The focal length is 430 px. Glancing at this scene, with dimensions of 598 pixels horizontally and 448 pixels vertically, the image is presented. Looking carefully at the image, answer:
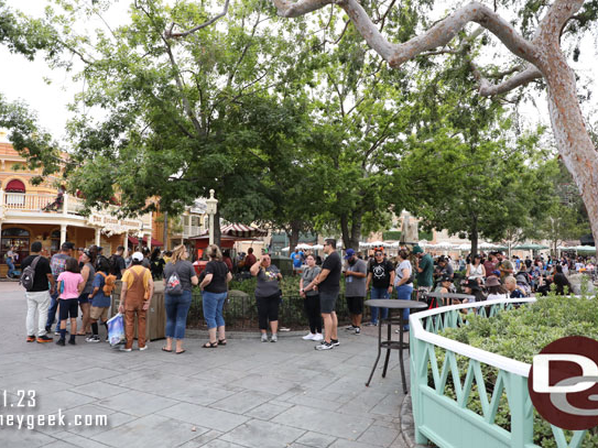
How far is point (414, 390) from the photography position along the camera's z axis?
13.1 feet

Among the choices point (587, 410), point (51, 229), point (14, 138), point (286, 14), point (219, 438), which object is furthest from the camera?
point (51, 229)

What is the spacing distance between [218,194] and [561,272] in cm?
915

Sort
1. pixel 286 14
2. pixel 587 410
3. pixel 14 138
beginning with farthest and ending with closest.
1. pixel 14 138
2. pixel 286 14
3. pixel 587 410

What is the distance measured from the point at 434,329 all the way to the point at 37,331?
6.91m

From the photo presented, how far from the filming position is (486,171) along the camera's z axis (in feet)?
55.1

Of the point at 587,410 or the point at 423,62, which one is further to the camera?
the point at 423,62

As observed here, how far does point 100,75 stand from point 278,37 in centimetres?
498

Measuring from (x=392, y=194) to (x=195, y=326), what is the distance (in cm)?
838

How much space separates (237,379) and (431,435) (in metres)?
2.80

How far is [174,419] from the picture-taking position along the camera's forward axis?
4.22 m

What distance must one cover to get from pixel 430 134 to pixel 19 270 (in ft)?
80.3

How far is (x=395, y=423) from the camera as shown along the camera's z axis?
4299mm

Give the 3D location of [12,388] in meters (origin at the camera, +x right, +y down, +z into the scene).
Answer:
(-3.41, 1.96, 5.08)

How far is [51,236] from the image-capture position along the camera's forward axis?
26.9 m

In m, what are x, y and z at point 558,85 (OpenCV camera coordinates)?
(3.20, -1.71, 5.29)

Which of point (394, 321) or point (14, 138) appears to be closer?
point (394, 321)

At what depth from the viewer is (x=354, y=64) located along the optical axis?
9.11m

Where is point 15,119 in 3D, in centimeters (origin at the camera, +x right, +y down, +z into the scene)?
(-770, -285, 1160)

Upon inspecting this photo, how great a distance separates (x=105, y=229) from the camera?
28574 millimetres

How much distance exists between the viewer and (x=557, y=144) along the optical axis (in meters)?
5.46

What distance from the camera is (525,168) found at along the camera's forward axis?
18.7 m

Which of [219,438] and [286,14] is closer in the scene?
[219,438]
